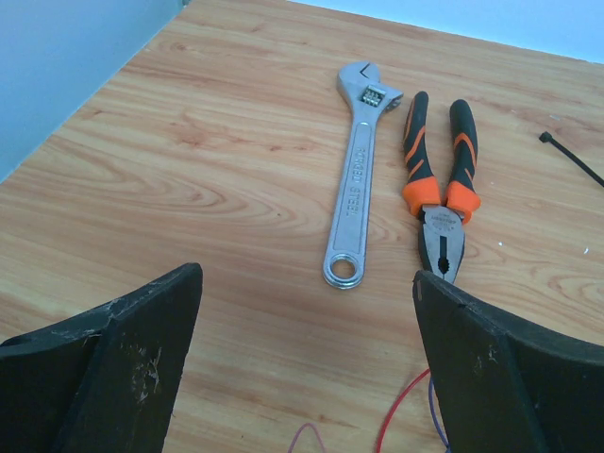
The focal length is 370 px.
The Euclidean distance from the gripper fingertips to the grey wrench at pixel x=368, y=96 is twenty-four centimetres.
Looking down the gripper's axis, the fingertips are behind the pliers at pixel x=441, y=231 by eight centimetres.
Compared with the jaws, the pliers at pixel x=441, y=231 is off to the right.
